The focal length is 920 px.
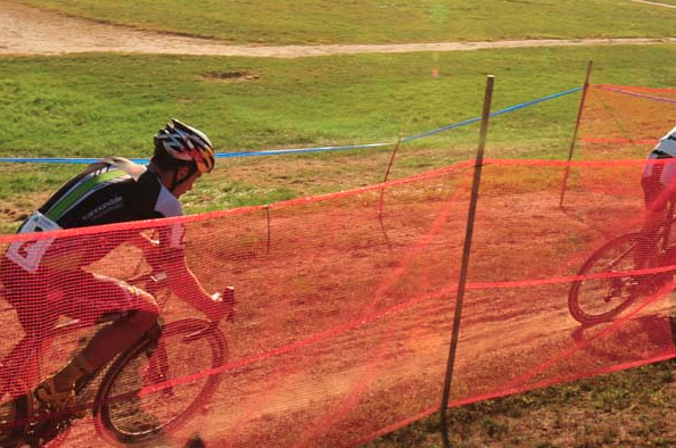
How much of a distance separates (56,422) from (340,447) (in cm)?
179

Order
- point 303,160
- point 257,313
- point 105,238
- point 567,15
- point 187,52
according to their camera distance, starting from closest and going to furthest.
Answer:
1. point 105,238
2. point 257,313
3. point 303,160
4. point 187,52
5. point 567,15

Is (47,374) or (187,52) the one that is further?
(187,52)

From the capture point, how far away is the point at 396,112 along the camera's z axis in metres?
17.4

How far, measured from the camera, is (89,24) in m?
25.0

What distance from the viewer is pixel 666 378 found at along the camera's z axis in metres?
7.15

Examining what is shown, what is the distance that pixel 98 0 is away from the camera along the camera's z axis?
1135 inches

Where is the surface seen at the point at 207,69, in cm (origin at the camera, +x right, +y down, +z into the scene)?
(-280, -335, 2003)

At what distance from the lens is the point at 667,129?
15660 millimetres

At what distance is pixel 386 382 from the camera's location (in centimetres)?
681

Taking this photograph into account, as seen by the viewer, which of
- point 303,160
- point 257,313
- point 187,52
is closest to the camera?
point 257,313

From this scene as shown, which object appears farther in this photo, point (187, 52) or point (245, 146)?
point (187, 52)

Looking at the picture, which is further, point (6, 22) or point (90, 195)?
point (6, 22)

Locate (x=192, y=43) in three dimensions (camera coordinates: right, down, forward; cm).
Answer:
(-363, -456, 2328)

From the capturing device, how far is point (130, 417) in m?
6.04

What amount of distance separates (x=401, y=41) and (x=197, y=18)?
6.00 m

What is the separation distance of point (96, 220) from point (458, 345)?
3.20 metres

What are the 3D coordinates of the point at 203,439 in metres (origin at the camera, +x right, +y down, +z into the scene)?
(-0.86, 1.38, 6.12)

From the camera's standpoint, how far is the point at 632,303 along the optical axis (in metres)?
7.77

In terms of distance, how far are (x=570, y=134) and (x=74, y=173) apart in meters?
8.31

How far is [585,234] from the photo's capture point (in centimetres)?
806

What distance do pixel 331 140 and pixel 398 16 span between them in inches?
615

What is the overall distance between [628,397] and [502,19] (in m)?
25.1
